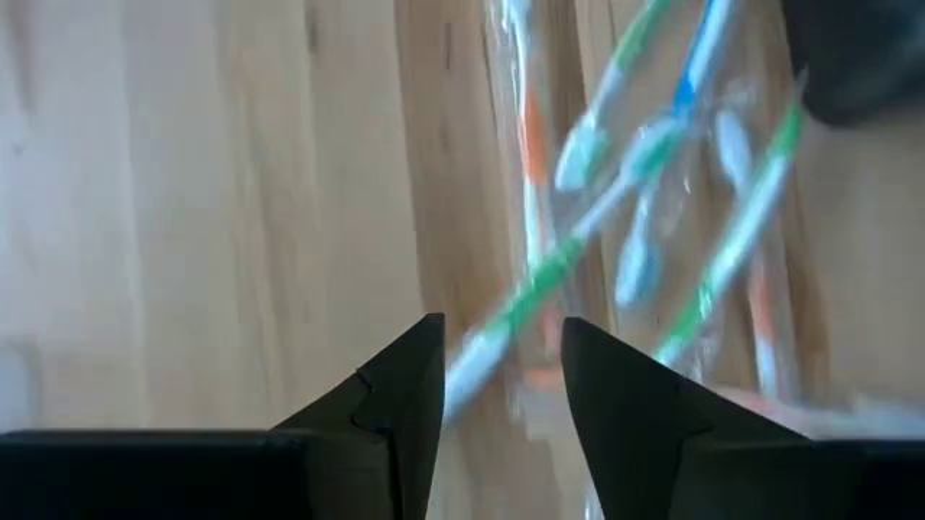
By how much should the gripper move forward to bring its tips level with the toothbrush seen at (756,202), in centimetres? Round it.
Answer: I'd say 12 cm.
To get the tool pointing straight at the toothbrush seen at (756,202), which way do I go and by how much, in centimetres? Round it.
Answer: Move 13 cm right and 1 cm up to align with the toothbrush seen at (756,202).
